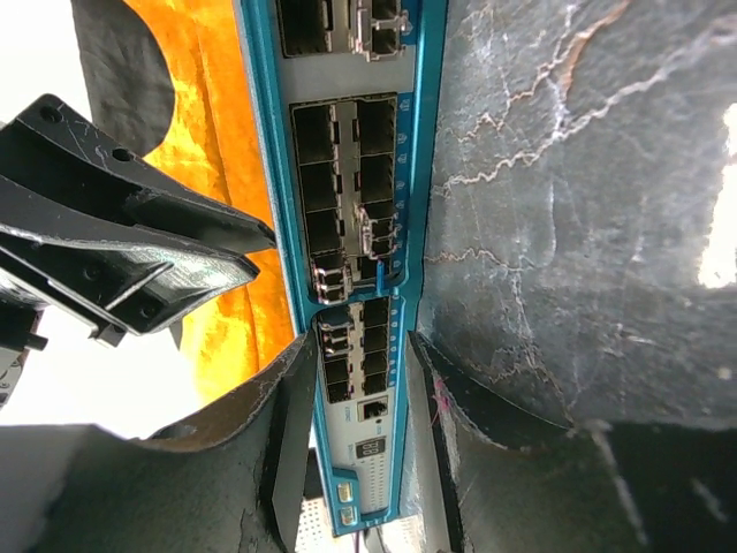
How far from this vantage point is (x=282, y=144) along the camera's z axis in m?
0.105

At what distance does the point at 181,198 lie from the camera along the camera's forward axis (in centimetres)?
20.0

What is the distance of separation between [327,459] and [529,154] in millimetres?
165

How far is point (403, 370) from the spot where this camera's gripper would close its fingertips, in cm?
3.4

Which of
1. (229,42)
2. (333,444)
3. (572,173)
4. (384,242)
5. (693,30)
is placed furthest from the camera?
(229,42)

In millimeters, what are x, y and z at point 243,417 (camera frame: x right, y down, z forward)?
(-22, 25, 79)

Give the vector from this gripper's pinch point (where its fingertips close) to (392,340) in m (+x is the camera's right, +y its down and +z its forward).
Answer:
(0.011, 0.002, 0.012)

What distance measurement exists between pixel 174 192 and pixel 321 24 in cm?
13.3

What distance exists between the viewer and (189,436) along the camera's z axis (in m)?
0.068

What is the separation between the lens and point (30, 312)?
0.945ft

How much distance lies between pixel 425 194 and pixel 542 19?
0.062 meters

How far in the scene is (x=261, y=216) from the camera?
46.5 cm

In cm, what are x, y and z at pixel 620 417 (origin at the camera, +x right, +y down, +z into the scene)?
(3.7, 2.0, 6.5)

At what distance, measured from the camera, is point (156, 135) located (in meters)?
0.425

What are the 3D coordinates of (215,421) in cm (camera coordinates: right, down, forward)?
(-2.6, 2.5, 7.8)

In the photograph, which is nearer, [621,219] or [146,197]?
[621,219]

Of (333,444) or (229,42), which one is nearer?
(333,444)

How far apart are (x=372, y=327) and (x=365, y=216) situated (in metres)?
0.048

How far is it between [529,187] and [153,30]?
1.416 ft

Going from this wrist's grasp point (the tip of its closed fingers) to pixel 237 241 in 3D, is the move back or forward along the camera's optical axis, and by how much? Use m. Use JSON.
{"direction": "forward", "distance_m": 0.061}

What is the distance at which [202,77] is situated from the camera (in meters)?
0.412

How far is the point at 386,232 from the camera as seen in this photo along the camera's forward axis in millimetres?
125

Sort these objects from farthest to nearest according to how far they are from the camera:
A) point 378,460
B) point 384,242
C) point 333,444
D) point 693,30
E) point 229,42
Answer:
point 229,42 > point 378,460 > point 333,444 > point 384,242 > point 693,30

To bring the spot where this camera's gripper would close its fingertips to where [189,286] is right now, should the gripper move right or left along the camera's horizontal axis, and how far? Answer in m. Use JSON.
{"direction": "left", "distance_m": 0.076}

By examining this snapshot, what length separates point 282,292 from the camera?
1.593 ft

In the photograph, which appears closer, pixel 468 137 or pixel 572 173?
pixel 572 173

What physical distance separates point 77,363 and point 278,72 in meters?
0.869
